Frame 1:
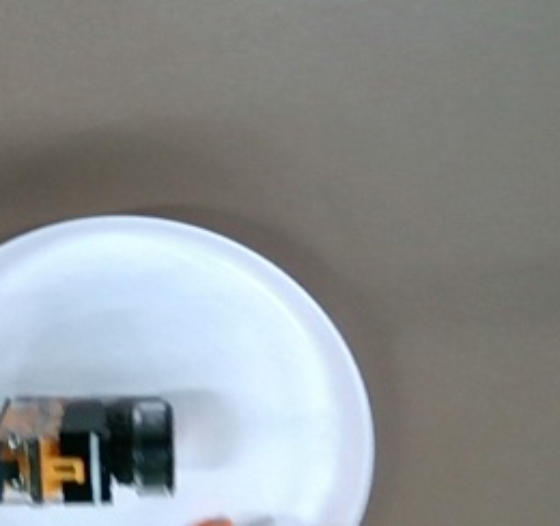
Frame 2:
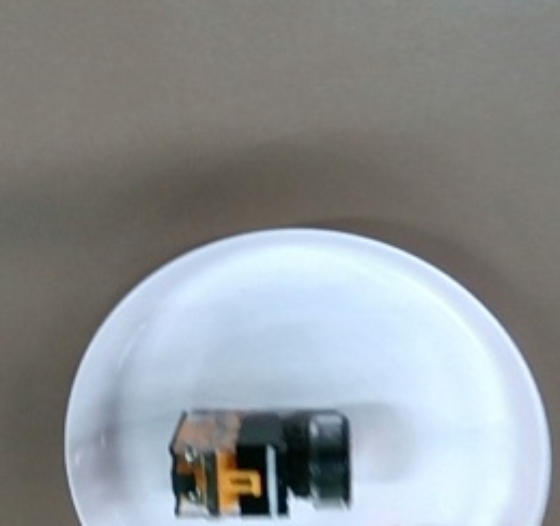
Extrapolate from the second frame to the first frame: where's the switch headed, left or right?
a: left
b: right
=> a: left
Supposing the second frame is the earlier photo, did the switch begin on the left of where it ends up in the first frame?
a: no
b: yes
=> a: no
